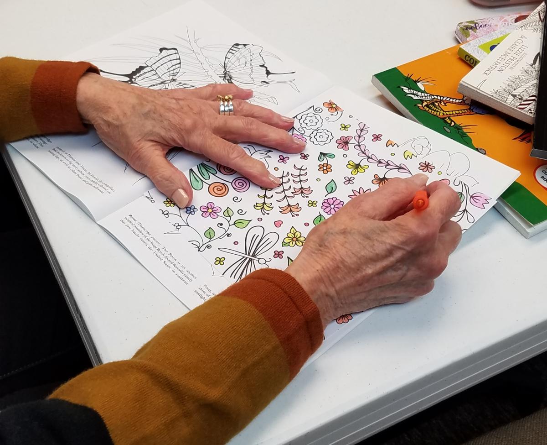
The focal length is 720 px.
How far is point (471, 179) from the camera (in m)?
0.525
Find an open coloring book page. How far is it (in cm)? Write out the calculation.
Location: (299, 202)
Endpoints: (131, 252), (512, 170)
Span in the image = sqrt((512 - 131)**2 + (252 - 170)**2) = 390 px
Physical span ~ 28.0 cm
Depth = focal length * physical span / span in the image = 720 * 28.0 / 390 = 51.7 cm
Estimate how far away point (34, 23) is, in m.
0.666
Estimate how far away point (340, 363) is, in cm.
45.3
